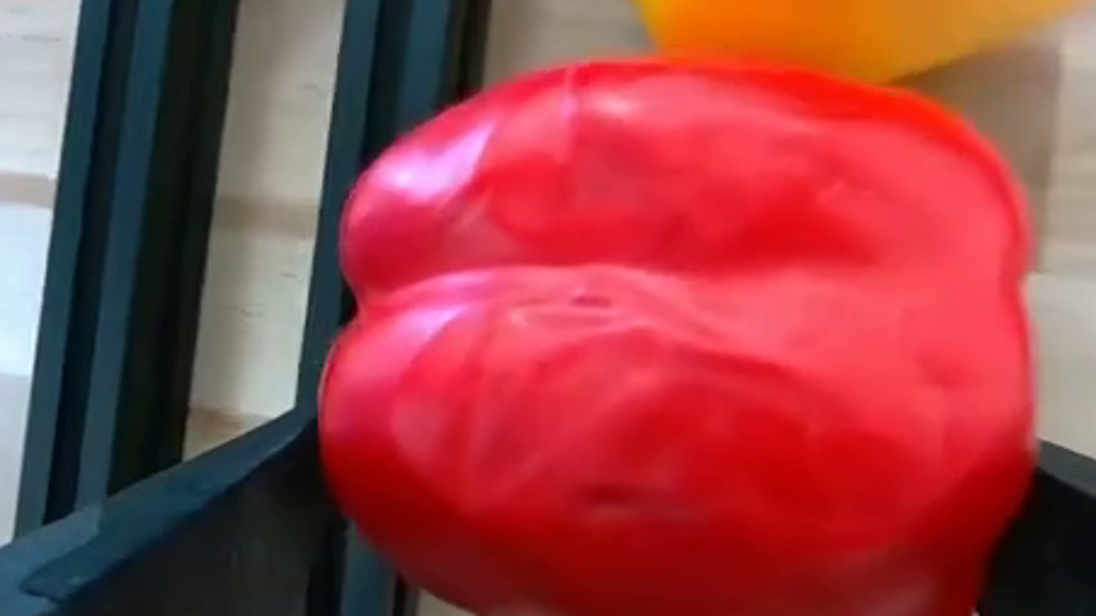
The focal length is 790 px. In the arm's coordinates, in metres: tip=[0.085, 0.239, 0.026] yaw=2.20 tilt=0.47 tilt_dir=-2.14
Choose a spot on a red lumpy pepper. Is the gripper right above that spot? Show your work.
Red lumpy pepper: pixel (672, 348)
Spot straight below the gripper: (629, 440)
Offset right in the picture ≈ 0.007 m
Offset up in the picture ≈ 0.012 m
Picture right, in the arm's axes = (cos(yaw), sin(yaw)) = (cos(2.20), sin(2.20)) = (-0.589, 0.808)
Picture up, in the arm's axes = (-sin(yaw), cos(yaw)) = (-0.808, -0.589)
Move = offset right · picture right + offset up · picture up = 0.007 · (-0.589, 0.808) + 0.012 · (-0.808, -0.589) = (-0.014, -0.001) m
New position = tip + move = (0.085, 0.239) + (-0.014, -0.001) = (0.071, 0.238) m
Distance to move = √((-0.014)² + (-0.001)²) = 0.014 m
Lined up (within 0.02 m)? 0.014 < 0.02, so yes
